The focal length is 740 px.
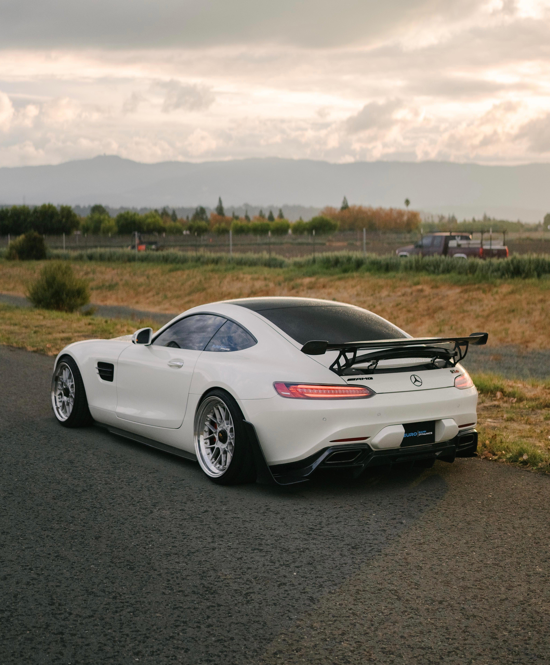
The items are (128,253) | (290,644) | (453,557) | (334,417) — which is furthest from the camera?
(128,253)

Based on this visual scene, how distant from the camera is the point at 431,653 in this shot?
10.3 feet

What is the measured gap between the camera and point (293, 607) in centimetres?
360

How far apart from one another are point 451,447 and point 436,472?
0.55 metres

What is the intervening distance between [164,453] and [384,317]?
18176mm

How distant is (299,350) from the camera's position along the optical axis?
217 inches

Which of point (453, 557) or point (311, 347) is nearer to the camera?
point (453, 557)

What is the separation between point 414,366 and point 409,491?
94 cm

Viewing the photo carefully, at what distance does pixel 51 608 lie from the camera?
140 inches

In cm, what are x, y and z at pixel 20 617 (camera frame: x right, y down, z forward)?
(-120, 134, 347)

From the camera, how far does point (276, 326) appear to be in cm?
584

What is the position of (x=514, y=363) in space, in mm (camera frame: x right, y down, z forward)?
(4984, 647, 15352)

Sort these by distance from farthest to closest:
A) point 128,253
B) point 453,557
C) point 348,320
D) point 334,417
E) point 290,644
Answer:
point 128,253 > point 348,320 > point 334,417 > point 453,557 > point 290,644

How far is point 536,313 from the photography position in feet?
67.2

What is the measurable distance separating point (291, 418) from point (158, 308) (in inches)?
1056

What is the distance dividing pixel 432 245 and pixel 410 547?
103 ft

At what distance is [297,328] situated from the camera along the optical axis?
19.3 ft

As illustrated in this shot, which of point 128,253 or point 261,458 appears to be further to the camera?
point 128,253

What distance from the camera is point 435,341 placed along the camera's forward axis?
5.57 metres

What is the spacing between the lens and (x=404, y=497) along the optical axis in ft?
17.7

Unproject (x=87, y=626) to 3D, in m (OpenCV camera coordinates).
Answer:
(-0.86, 1.35, 3.39)

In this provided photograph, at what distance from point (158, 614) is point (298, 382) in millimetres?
2113

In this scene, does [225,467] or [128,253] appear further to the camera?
[128,253]
